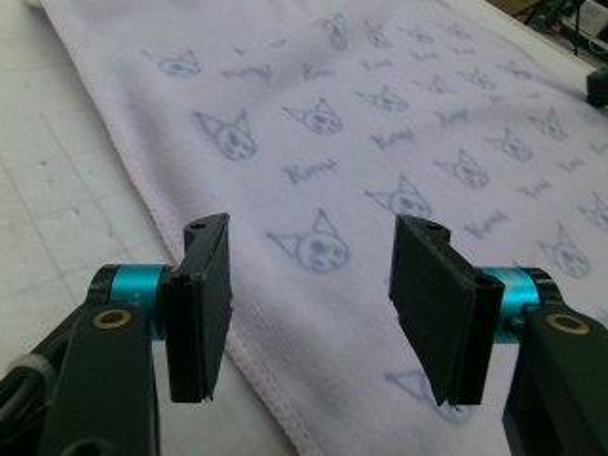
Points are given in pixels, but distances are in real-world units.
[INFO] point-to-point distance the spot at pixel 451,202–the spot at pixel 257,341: 4.8 inches.
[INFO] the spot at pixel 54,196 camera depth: 5.2 inches.
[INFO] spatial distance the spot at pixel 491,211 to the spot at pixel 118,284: 7.2 inches.
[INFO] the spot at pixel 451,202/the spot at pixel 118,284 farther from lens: The spot at pixel 451,202.
